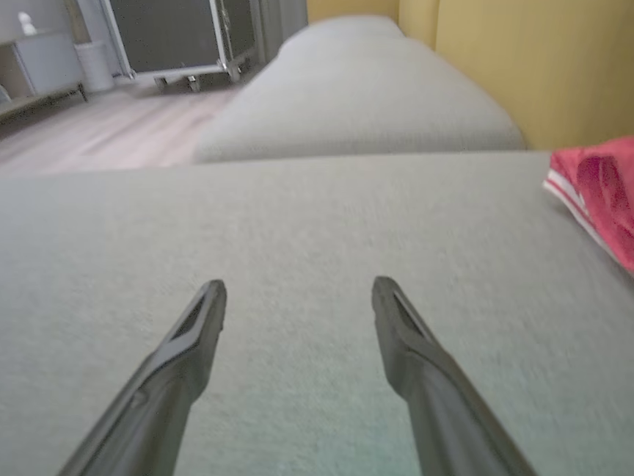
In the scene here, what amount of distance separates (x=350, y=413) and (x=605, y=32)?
1.794ft

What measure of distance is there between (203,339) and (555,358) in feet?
0.546

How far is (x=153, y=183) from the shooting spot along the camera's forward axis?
36.1 cm

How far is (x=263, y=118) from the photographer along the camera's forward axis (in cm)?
62.1

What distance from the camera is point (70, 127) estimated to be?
6.777ft

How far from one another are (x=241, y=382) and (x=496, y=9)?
0.905 m

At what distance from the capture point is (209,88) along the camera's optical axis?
261.7 centimetres

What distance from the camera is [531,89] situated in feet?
1.957

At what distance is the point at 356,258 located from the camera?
233 millimetres

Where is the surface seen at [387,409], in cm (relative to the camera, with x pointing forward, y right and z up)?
(15.2, 3.0, -7.4)

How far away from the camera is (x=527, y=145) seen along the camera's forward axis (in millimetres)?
602

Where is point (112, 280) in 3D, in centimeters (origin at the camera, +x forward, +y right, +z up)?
(22.6, -13.3, -2.8)

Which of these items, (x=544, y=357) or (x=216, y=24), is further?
(x=216, y=24)

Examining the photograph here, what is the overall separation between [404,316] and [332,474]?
8.4cm

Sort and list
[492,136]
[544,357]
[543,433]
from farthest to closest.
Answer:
1. [492,136]
2. [544,357]
3. [543,433]

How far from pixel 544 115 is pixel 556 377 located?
520 mm

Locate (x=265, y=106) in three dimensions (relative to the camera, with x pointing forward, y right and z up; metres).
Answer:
(0.664, -0.095, 0.236)

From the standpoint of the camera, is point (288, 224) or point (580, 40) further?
point (580, 40)

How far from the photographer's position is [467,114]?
58.6 cm

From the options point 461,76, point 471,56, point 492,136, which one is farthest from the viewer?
point 471,56

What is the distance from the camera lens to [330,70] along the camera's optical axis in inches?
32.62

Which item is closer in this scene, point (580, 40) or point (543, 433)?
point (543, 433)

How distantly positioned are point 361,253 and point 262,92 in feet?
2.013
